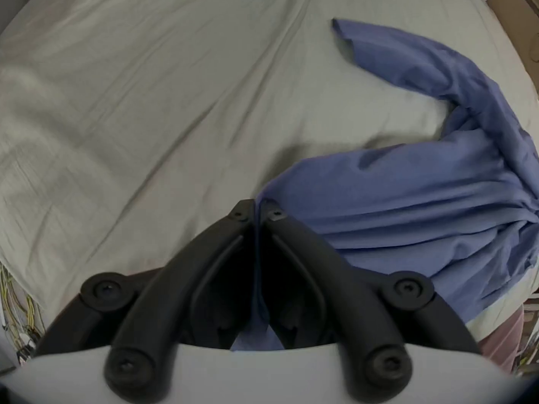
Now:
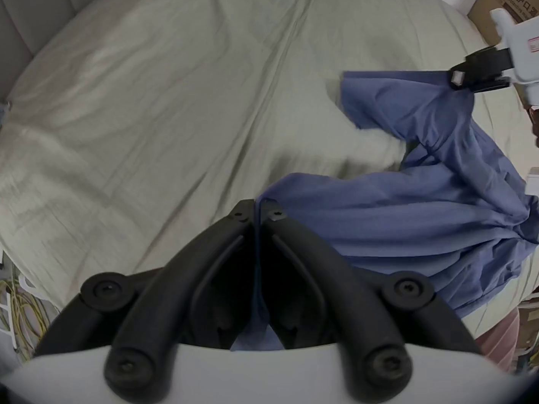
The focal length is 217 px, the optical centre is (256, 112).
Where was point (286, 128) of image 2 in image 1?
[319, 60]
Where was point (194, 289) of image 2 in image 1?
on the gripper
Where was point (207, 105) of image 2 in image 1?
[220, 28]
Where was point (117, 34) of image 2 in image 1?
out of view
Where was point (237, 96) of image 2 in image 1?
[258, 21]
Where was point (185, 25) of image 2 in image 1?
out of view
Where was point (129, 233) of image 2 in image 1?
[102, 185]
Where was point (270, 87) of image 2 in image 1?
[298, 16]
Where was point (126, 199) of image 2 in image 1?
[103, 138]
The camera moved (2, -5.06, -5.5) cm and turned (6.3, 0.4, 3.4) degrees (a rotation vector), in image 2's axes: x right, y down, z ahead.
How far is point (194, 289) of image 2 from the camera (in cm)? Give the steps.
Match in image 1: it moves with the camera, so can't triangulate
Depth by eye ≈ 4.7 cm
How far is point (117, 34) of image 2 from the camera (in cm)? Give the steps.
Match in image 1: out of view, so can't triangulate
Depth by eye ≈ 34.7 cm
